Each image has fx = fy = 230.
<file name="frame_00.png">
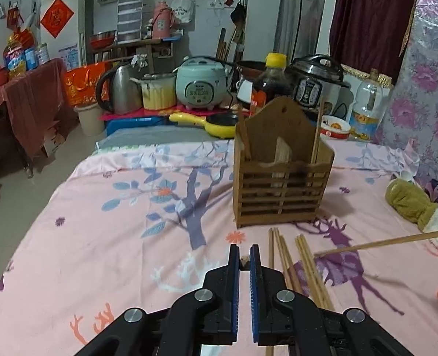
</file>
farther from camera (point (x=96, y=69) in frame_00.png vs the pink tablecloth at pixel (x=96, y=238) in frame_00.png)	point (x=96, y=69) in frame_00.png
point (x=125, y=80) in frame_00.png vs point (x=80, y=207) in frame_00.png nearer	point (x=80, y=207) in frame_00.png
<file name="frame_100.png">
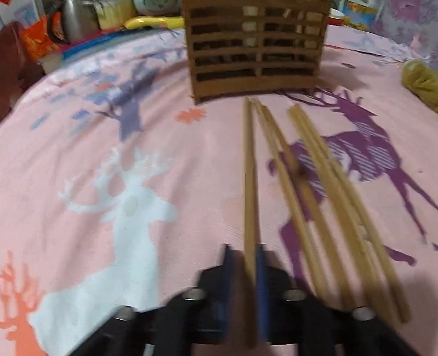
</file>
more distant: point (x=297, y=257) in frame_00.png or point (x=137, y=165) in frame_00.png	point (x=137, y=165) in frame_00.png
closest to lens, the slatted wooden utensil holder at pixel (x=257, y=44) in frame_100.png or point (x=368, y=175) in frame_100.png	point (x=368, y=175) in frame_100.png
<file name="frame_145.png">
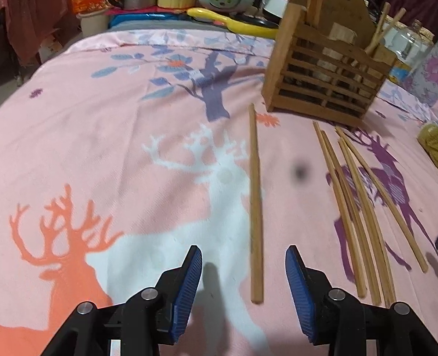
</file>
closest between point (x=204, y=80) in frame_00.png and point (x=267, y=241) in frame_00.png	point (x=267, y=241) in frame_00.png
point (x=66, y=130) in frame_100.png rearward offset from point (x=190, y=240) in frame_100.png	85 millimetres
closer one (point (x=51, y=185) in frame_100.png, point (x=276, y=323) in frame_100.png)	point (x=276, y=323) in frame_100.png
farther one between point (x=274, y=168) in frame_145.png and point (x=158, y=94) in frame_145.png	point (x=158, y=94) in frame_145.png
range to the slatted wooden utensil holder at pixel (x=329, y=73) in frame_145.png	223 millimetres
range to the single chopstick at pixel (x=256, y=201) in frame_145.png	171 millimetres
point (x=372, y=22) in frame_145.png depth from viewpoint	203 millimetres
